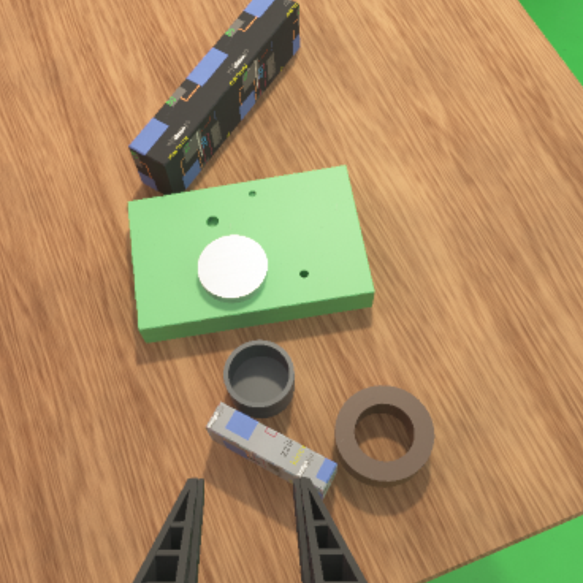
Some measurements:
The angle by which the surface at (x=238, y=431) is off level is 1 degree.
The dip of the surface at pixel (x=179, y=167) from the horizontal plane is 90 degrees.
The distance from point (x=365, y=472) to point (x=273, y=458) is 49 millimeters.
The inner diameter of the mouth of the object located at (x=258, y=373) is 34 millimeters.
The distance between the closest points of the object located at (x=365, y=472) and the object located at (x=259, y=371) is 29 millimeters.
